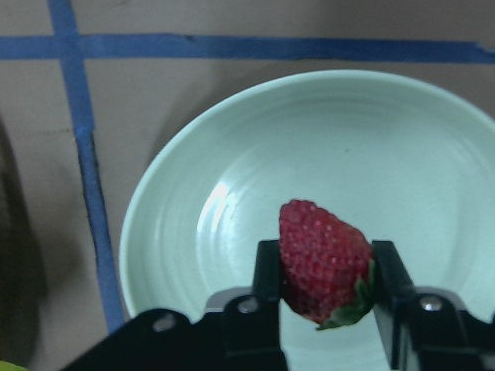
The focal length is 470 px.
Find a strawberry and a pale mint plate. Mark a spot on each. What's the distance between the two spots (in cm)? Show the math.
Strawberry: pixel (324, 253), depth ≈ 13.4 cm
Pale mint plate: pixel (387, 150), depth ≈ 21.1 cm
Gap across the image ≈ 4.5 cm
Depth gap = 21.1 − 13.4 = 7.7 cm
Straight-line distance = √(gap across the image² + depth gap²) = √(4.5² + 7.7²) = 8.9 cm
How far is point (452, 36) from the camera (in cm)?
19.9
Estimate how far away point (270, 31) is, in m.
0.19
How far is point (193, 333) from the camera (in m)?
0.11
